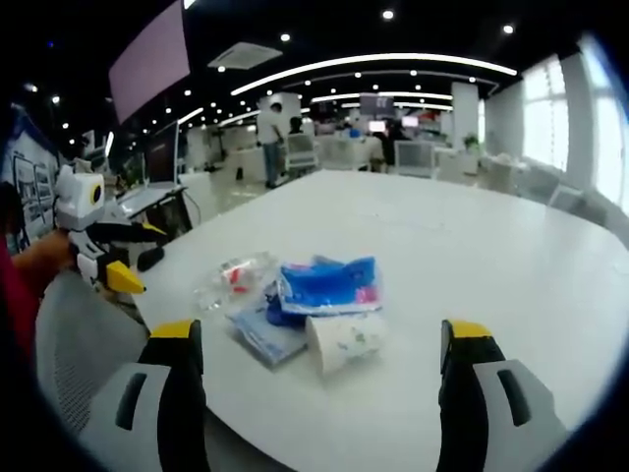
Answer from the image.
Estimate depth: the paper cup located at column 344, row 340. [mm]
190mm
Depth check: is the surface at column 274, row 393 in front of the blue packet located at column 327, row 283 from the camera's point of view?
Yes
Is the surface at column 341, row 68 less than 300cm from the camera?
No
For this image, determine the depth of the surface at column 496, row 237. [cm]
42.3cm
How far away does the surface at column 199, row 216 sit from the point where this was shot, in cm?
187.1cm
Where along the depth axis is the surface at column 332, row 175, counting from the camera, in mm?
1124mm
